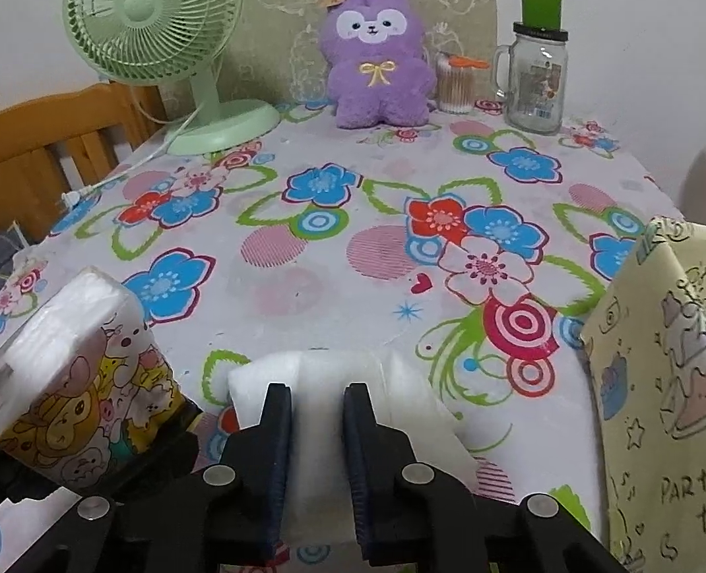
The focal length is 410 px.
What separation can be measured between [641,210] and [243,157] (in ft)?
1.458

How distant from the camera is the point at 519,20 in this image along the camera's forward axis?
18.91 inches

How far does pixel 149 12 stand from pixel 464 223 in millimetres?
381

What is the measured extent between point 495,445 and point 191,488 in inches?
6.27

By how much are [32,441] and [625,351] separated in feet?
0.729

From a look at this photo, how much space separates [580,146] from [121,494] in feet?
1.815

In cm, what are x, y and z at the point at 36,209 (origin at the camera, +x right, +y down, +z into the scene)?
(-73.7, -18.9, 73.1)

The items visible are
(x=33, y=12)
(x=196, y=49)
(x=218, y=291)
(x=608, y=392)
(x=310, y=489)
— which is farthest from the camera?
(x=33, y=12)

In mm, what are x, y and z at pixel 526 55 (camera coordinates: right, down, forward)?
(220, -283, 409)

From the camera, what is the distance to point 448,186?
1.201 ft

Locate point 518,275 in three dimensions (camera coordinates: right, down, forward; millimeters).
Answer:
(118, -8, 272)

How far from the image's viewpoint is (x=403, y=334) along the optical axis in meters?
0.241

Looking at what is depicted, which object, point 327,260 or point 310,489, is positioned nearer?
point 310,489

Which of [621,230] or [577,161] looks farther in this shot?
[577,161]

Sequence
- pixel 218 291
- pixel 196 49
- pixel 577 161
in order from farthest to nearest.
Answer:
pixel 577 161
pixel 196 49
pixel 218 291

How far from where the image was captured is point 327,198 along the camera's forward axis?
0.364 meters

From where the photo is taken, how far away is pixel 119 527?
0.059 m

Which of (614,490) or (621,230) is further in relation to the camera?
(621,230)

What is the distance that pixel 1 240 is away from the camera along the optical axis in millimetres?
707

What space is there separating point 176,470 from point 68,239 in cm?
36.8

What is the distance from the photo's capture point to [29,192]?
699 millimetres

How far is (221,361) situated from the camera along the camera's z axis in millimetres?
234

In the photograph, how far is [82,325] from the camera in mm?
78
